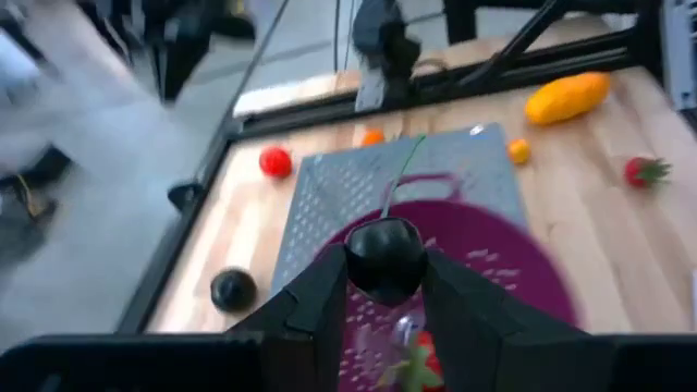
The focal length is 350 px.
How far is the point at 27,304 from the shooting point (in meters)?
2.001

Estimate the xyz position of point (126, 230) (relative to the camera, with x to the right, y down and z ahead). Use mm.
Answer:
(-1386, 192, 2157)

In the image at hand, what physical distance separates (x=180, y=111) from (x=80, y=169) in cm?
92.7

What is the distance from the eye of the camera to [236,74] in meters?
3.055

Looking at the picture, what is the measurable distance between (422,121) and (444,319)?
1.783 ft

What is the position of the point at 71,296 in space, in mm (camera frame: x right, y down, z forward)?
(-1556, 541, 1935)

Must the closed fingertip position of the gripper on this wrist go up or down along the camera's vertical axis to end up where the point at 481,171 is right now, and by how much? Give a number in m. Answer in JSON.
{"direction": "up", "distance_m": 0.044}

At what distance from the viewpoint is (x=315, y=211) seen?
35.2cm

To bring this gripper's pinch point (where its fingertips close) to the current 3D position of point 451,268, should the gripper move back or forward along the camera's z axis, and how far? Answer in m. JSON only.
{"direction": "back", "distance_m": 0.021}

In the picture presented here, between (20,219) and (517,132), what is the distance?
3458 mm

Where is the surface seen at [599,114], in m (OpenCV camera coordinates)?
(0.344, -0.117, 0.485)

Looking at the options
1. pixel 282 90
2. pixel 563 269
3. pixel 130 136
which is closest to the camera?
pixel 563 269

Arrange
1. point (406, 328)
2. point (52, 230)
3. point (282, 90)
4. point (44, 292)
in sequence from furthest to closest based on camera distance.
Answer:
1. point (52, 230)
2. point (44, 292)
3. point (282, 90)
4. point (406, 328)

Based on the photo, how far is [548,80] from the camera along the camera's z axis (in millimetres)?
553

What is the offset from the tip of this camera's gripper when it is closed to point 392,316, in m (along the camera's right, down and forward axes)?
(0.016, 0.055, 0.114)

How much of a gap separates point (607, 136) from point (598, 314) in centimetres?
25.0

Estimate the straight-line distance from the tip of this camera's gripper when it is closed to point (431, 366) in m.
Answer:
0.122

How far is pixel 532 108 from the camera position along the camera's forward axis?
19.47 inches

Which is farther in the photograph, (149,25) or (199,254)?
(199,254)

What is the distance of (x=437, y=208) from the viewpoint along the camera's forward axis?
0.746 ft

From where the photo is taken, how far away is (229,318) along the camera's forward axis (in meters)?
0.467

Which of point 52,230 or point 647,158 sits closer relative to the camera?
point 647,158

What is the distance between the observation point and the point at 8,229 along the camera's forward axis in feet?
8.493

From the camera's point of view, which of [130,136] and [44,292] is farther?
[130,136]

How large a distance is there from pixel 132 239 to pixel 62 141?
2058 millimetres

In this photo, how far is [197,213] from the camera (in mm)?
620

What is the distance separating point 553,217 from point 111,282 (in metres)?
2.192
